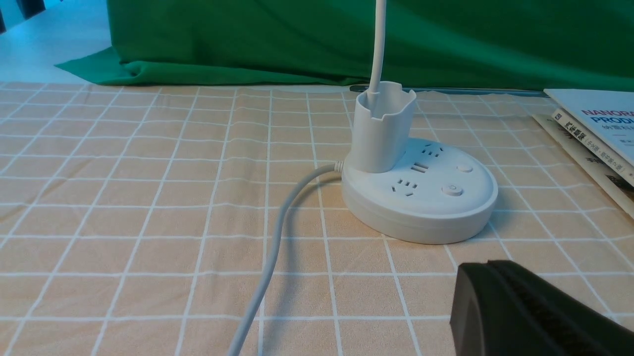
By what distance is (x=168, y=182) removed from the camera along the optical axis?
0.41 m

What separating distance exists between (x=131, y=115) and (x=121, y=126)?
0.03 metres

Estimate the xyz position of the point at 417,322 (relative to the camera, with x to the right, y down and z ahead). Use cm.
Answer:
(6.6, 9.4, 30.1)

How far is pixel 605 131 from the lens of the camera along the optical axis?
0.45 metres

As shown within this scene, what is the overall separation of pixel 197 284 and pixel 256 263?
4.4 cm

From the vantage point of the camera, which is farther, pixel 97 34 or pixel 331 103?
pixel 97 34

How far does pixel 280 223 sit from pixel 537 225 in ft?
0.73

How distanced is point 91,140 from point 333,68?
1.041 ft

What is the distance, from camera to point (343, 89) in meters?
0.61

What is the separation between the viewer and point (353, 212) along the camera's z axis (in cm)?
38.9

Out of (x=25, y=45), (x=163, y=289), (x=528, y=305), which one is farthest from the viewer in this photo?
(x=25, y=45)

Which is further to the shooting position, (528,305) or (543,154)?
(543,154)

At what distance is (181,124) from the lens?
506 mm

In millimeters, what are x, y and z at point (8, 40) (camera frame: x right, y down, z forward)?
(-486, -224, 700)

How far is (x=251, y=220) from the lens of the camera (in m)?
0.38

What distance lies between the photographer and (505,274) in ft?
0.35

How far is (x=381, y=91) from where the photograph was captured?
1.307 feet

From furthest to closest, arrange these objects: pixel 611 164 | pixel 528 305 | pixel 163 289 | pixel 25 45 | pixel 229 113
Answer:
pixel 25 45, pixel 229 113, pixel 611 164, pixel 163 289, pixel 528 305

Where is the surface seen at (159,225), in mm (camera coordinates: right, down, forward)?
(-130, 34, 365)

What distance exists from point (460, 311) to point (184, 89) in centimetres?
53.9

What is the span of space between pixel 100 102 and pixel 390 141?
0.37 m

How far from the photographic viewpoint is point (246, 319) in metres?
0.29
